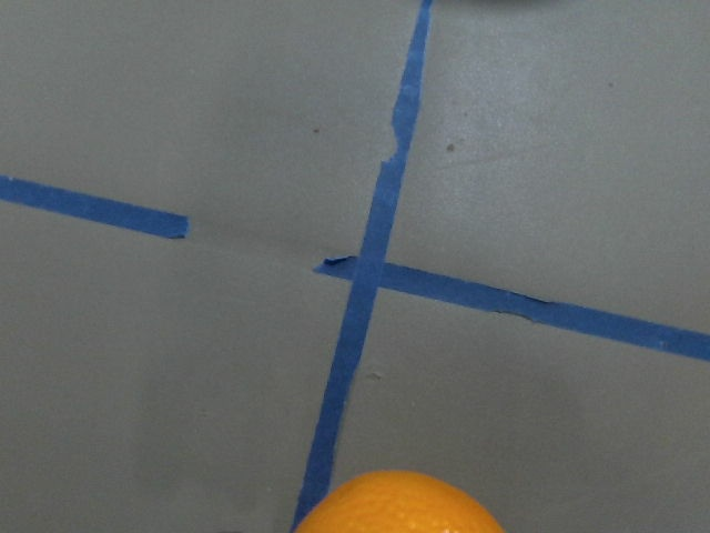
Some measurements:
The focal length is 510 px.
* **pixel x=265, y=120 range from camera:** 8 inches
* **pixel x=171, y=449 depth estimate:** 7 inches
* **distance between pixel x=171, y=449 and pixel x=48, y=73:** 6 inches
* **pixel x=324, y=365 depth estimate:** 7 inches
